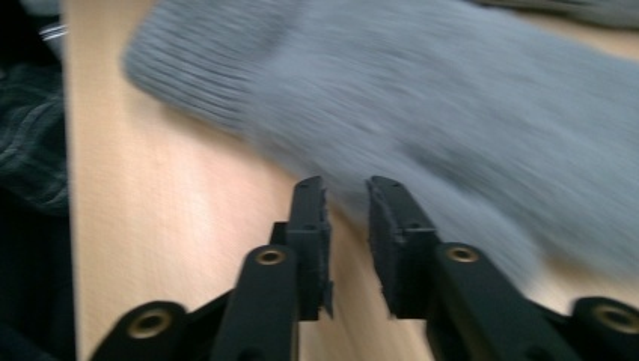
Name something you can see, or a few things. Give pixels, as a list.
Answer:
- plaid sleeve (30, 151)

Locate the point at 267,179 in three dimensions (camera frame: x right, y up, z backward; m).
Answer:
(-0.021, 0.001, -0.136)

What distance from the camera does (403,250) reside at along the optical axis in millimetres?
70

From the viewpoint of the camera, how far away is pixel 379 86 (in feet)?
0.39

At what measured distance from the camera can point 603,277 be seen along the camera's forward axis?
0.10 m

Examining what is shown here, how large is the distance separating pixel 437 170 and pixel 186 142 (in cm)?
10.5

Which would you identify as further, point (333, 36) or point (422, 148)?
point (333, 36)

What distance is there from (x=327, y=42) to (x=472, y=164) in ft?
0.24

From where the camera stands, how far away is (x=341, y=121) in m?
0.11

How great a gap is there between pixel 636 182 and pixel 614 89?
0.05 m

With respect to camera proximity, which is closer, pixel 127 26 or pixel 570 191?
pixel 570 191

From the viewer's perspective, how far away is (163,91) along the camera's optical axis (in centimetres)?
12.9

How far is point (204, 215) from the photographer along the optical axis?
0.13 m

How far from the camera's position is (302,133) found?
11.0 centimetres

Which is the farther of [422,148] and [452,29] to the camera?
[452,29]

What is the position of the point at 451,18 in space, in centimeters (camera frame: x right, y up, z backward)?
(5.7, 7.0, -13.9)

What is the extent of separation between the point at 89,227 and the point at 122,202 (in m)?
0.01

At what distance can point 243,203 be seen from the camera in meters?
0.13
